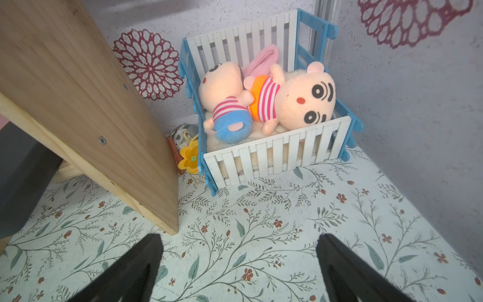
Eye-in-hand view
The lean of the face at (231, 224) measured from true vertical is 90 deg.
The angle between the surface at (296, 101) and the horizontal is 49 deg.
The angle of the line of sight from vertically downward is 42 deg.
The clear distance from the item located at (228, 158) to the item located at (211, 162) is 1.2 cm.
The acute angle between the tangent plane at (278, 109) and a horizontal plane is 77 deg.
